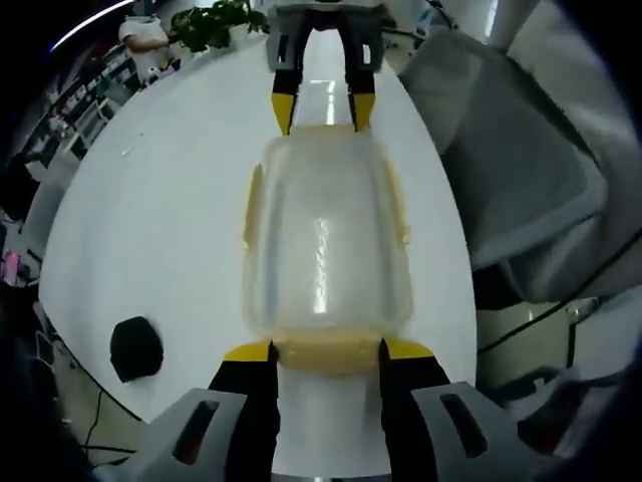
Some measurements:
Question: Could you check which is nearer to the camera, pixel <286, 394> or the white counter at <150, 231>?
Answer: Pixel <286, 394> is closer.

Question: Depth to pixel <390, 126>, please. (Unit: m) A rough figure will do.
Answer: About 0.26 metres from the camera.

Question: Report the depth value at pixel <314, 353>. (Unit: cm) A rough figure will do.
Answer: Roughly 11 centimetres.

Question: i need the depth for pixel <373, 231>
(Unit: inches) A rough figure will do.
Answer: Roughly 6 inches.

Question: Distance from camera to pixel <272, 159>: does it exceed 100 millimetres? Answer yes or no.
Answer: Yes.

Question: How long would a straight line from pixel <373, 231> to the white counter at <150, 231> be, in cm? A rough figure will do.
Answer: I get 27 centimetres.

